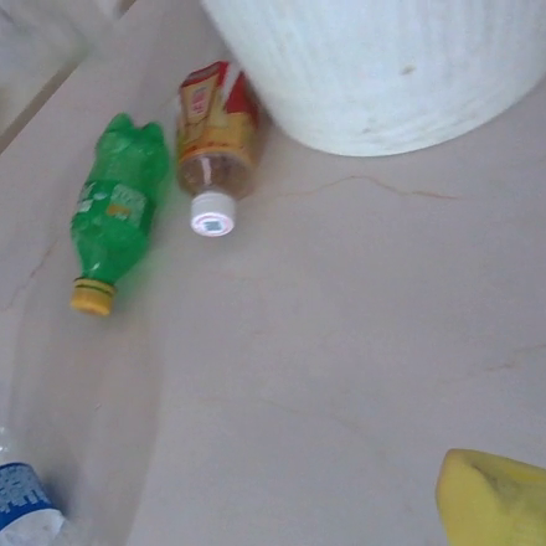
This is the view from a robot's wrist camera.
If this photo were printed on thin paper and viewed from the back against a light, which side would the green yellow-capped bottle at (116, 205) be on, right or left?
right
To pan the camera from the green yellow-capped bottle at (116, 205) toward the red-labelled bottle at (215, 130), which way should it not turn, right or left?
left
